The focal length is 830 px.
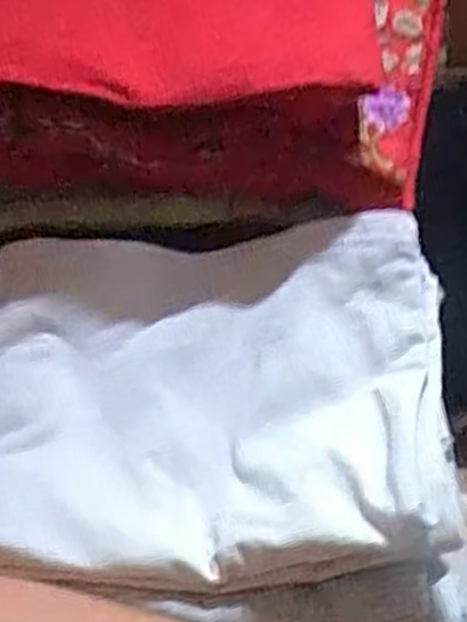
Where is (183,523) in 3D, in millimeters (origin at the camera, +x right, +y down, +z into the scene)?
(-21, 89, 341)

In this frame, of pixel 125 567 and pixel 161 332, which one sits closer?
pixel 125 567

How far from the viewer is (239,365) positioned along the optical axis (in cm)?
39.2

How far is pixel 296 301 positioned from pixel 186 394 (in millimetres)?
69

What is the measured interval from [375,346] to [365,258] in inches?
1.73

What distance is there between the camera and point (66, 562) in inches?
12.59

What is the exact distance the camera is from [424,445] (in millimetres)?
323

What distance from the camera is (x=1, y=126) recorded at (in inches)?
16.56

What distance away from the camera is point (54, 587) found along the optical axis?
307 mm

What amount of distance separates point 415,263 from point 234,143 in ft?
0.343

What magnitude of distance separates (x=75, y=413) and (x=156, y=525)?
72mm

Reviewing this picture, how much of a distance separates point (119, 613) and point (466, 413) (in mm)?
292

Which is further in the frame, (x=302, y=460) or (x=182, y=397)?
(x=182, y=397)

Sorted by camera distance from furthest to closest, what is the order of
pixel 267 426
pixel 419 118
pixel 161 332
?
1. pixel 419 118
2. pixel 161 332
3. pixel 267 426

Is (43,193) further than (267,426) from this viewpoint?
Yes

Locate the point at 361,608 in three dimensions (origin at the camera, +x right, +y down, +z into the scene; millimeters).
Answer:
(49, 114, 311)

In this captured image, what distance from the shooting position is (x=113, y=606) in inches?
12.19

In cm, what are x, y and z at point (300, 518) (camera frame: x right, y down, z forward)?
(2.6, 8.0, 31.5)

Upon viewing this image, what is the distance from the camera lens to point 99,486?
349 mm

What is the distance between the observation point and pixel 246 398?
37.9cm

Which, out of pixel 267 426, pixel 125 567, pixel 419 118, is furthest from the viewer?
pixel 419 118

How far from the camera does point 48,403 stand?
38.3 centimetres
